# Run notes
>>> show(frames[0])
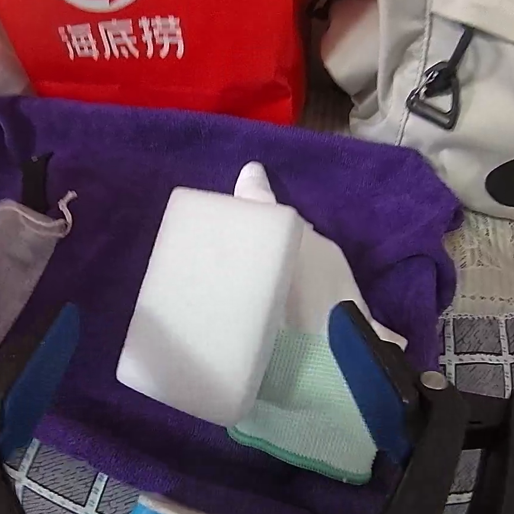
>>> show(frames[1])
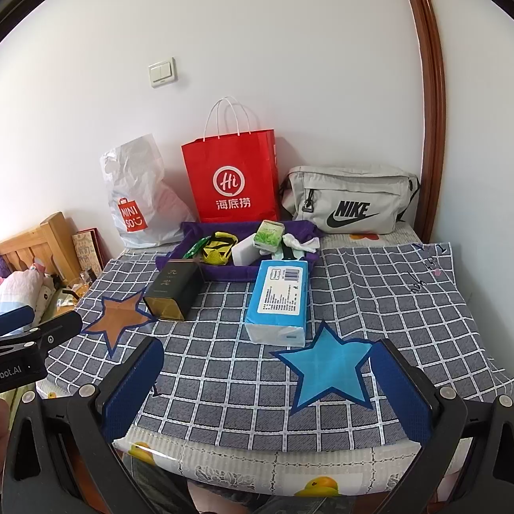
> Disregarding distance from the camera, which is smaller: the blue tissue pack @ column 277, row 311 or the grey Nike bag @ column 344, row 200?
blue tissue pack
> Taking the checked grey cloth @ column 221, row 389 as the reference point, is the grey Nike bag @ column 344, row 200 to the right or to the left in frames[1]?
right
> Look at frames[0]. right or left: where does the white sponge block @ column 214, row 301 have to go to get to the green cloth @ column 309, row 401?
right
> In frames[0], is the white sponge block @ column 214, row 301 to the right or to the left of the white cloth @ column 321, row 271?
left
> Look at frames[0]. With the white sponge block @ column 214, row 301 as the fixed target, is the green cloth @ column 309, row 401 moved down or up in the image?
up
